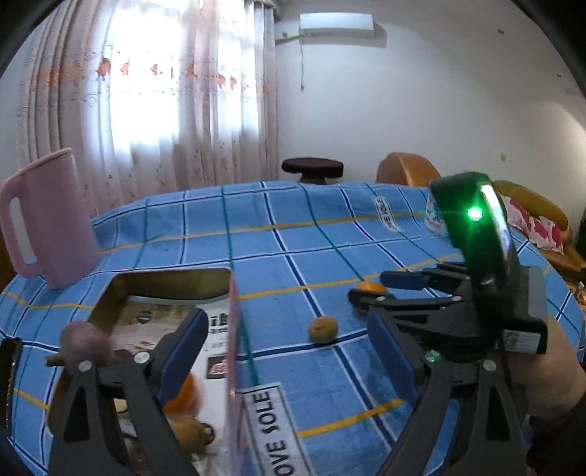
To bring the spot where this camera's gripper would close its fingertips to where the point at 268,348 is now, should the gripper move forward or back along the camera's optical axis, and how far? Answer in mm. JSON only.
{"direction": "forward", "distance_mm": 59}

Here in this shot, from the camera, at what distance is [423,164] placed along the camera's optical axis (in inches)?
48.73

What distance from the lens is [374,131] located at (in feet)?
6.78

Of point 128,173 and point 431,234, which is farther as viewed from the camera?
point 128,173

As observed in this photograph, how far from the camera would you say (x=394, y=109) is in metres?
1.87

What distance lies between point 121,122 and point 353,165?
2259 mm

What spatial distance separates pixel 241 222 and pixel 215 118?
1388 mm

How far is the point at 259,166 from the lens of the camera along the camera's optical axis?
2.09 meters

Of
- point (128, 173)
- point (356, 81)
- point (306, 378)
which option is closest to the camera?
point (306, 378)

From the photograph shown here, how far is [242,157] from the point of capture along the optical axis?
6.317 feet

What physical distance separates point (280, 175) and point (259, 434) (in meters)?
2.58

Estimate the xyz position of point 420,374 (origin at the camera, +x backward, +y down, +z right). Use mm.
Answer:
(-61, 45, 48)

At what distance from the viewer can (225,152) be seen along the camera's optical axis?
5.244ft

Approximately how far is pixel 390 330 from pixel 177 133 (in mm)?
1464

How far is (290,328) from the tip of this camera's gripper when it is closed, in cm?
8.9

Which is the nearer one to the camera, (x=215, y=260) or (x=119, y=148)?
(x=215, y=260)

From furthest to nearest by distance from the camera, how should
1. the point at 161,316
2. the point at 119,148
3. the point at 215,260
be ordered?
the point at 119,148
the point at 215,260
the point at 161,316

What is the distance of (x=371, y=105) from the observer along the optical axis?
6.341 feet

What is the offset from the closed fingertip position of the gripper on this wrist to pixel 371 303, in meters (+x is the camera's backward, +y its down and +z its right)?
(-0.044, 0.010, 0.071)

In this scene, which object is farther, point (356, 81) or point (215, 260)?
point (356, 81)

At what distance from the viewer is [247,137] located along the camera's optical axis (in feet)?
6.17

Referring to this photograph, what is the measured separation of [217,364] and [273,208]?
0.29m

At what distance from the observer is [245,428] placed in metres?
0.12

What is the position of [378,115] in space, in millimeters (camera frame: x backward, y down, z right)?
(-1962, -1469, 998)

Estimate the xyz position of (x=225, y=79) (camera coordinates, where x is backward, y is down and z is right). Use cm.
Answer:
(-131.4, -132.1, -47.4)

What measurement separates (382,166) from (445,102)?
130.0 cm

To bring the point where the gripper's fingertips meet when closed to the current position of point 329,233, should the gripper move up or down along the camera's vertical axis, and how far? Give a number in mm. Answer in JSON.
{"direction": "up", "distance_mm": 64}
